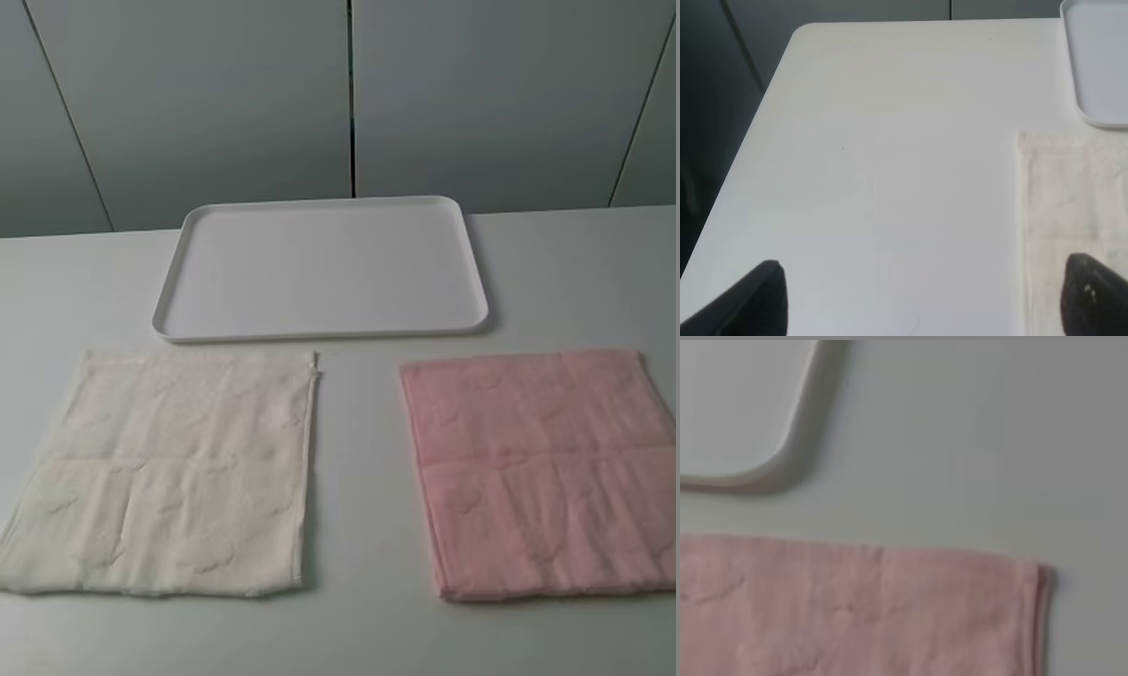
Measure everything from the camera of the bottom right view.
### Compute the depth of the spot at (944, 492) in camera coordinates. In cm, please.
49.6 cm from the camera.

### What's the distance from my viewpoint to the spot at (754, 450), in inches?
It's 20.4 in away.

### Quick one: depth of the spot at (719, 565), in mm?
Looks like 464 mm.

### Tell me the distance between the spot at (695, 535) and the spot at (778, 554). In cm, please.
Straight line: 4.4 cm.

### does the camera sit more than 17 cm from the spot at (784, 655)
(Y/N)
Y

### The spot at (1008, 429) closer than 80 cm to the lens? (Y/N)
Y

